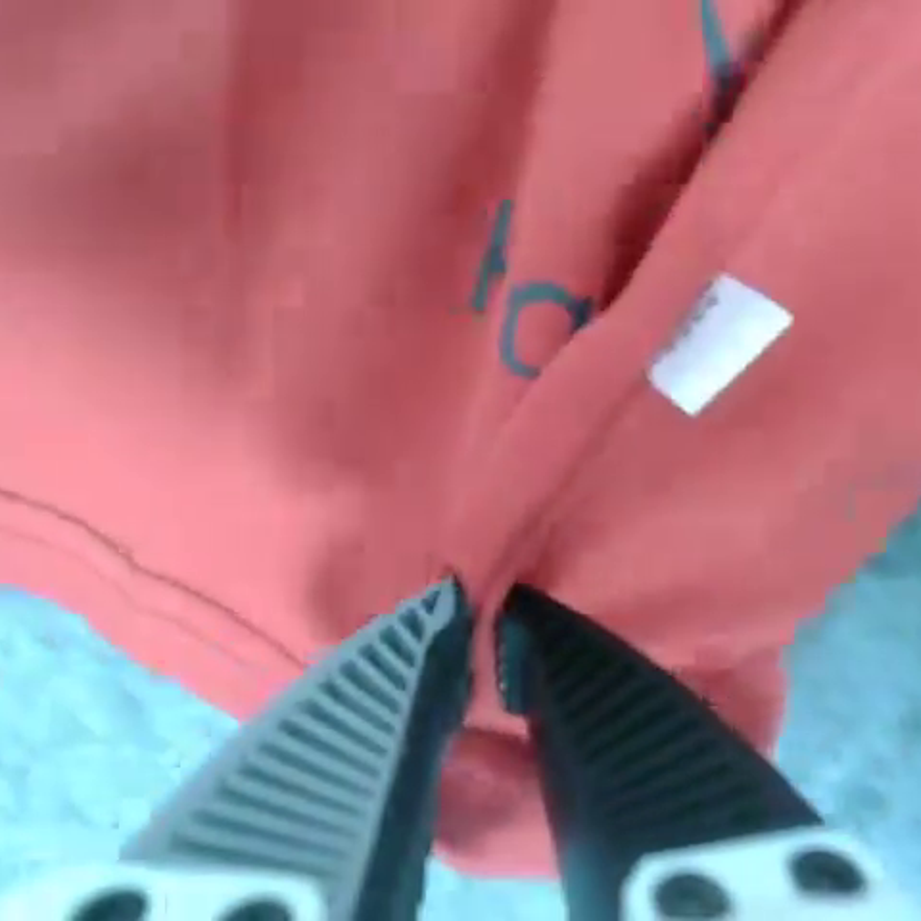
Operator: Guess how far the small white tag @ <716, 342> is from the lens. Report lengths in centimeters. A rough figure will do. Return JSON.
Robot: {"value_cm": 14}
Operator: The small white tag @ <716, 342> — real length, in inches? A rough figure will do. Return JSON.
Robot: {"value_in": 1}
